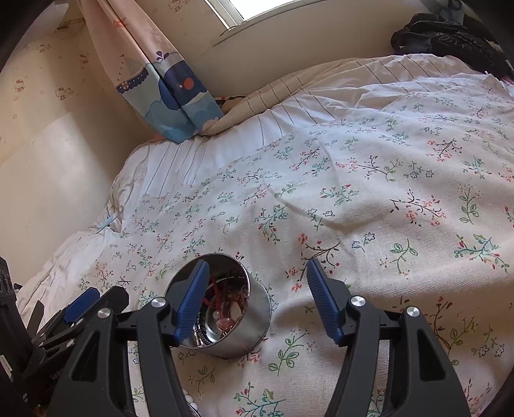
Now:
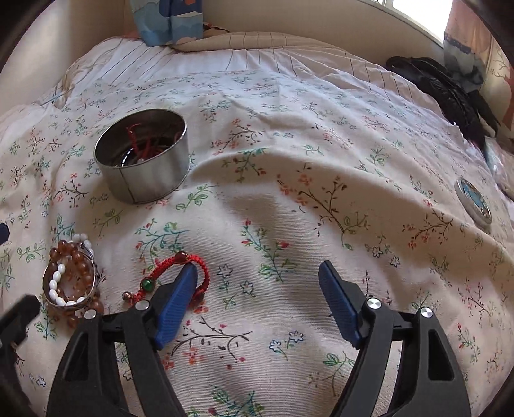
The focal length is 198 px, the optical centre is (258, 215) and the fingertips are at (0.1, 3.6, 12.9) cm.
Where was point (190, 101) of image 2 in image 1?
[243, 213]
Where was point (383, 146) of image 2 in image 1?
[468, 182]
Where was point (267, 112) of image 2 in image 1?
[332, 209]
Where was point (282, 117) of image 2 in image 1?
[352, 212]
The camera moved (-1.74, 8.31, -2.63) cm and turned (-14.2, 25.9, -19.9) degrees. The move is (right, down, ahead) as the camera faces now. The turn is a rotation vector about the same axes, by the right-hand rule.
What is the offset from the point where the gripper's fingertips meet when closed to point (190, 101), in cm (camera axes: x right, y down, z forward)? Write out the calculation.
In image 1: (243, 213)
Lens distortion: too large to triangulate
Depth by eye ≈ 25.4 cm
Right of the camera ≈ -10.3 cm
Down from the camera ≈ -17.5 cm
From the fingertips = (right, down, depth) - fingertips = (-10.3, -17.5, 25.4) - (0.1, 3.6, 12.9) = (-10.4, -21.1, 12.5) cm
Between the fingers? no
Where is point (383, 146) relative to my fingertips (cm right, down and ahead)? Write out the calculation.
In image 1: (468, 182)
Lens distortion: too large to triangulate
Depth by eye ≈ 20.4 cm
Right of the camera ≈ 16.0 cm
Down from the camera ≈ -8.8 cm
From the fingertips = (right, down, depth) - fingertips = (16.0, -8.8, 20.4) - (0.1, 3.6, 12.9) = (15.9, -12.4, 7.5) cm
Between the fingers? no
